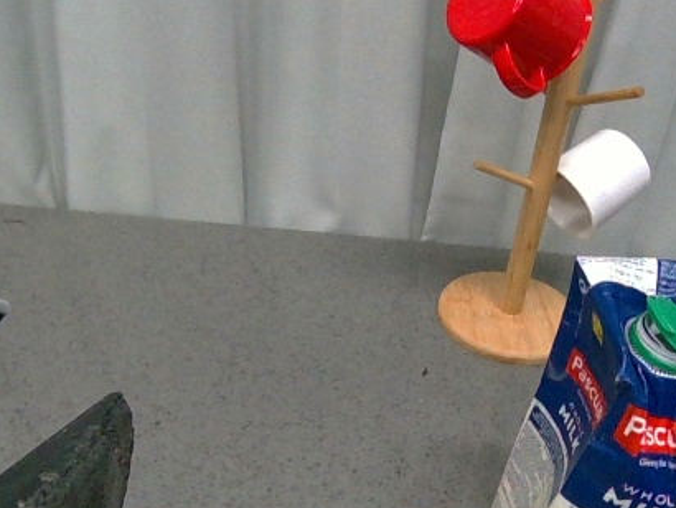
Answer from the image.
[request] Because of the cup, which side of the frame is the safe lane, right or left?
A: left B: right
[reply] A: left
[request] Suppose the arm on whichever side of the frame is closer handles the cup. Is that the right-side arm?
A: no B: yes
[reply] B: yes
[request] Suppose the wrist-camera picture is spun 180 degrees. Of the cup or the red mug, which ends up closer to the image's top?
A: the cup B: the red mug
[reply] A: the cup
